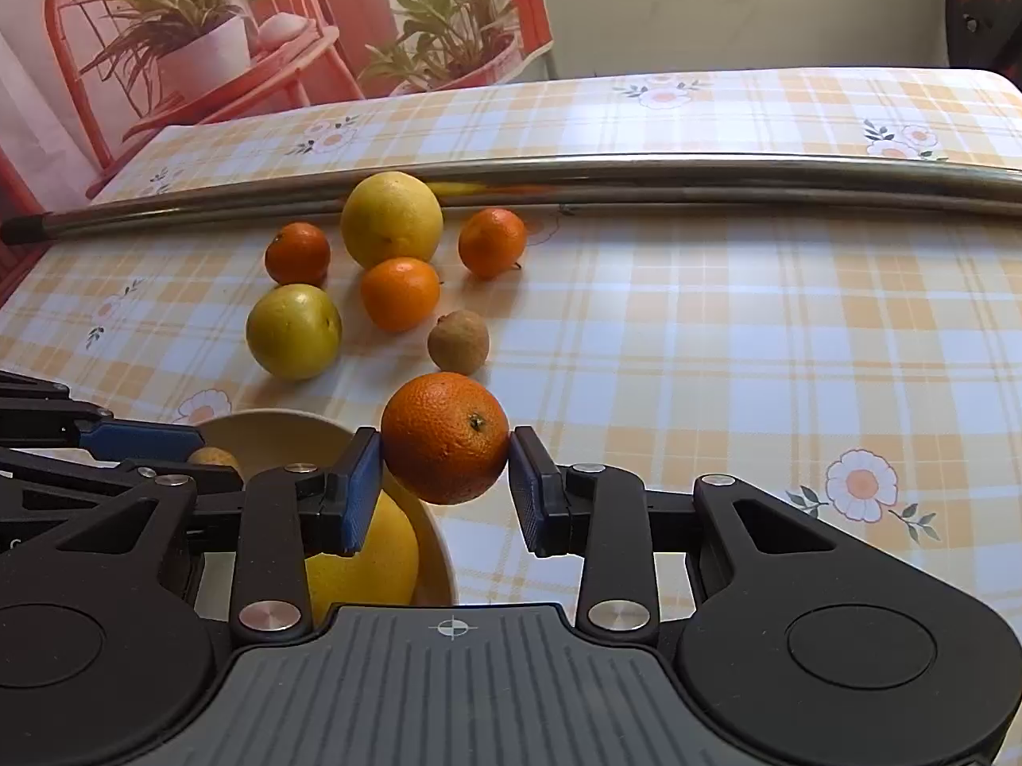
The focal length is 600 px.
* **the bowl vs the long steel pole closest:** the bowl
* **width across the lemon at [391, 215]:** 54 mm
